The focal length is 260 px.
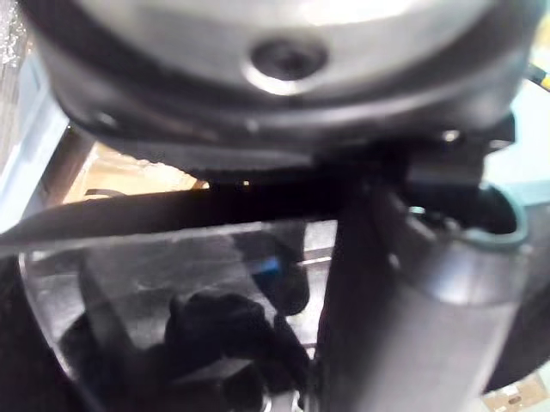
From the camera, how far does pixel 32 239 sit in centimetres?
6.4

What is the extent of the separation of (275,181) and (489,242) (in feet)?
0.185

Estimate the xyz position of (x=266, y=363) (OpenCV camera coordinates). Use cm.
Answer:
(-0.8, 5.6, 10.1)

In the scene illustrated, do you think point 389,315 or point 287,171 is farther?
point 287,171

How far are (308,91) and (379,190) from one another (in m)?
0.024

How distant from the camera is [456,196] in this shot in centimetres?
4.8

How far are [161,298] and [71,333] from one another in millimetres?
33

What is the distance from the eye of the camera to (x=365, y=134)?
0.168ft

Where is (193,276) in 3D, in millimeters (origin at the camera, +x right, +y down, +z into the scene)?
(-30, 18, 83)

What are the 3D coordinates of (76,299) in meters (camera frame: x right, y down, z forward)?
(-0.066, 0.025, 0.081)

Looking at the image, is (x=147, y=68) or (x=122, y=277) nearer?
(x=147, y=68)

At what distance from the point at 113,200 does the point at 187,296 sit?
0.123 feet

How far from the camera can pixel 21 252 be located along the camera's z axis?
2.52 inches

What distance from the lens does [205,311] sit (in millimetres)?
89

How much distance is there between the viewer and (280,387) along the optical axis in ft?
0.322

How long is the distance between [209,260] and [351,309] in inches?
1.81

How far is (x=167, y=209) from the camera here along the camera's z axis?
0.239 feet

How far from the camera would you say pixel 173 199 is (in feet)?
0.248

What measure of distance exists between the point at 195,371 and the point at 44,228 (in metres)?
0.068

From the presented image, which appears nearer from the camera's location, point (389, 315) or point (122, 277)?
point (389, 315)

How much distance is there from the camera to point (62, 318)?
0.083 m
